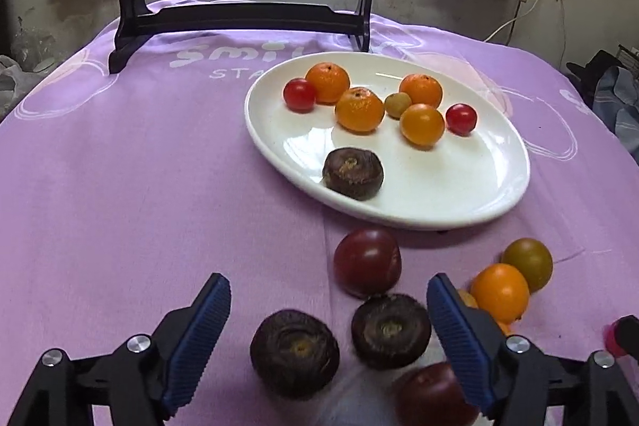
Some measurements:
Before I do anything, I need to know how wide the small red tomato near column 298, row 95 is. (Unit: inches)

Approximately 1.2in.

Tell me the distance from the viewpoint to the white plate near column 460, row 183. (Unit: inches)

Maybe 10.1in.

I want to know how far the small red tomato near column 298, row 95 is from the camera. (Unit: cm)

The camera is 28.3cm from the small red tomato near column 298, row 95.

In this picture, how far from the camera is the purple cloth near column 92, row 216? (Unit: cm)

It's roughly 19.4cm from the lens.

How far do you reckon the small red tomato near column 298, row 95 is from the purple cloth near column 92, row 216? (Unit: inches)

7.9in

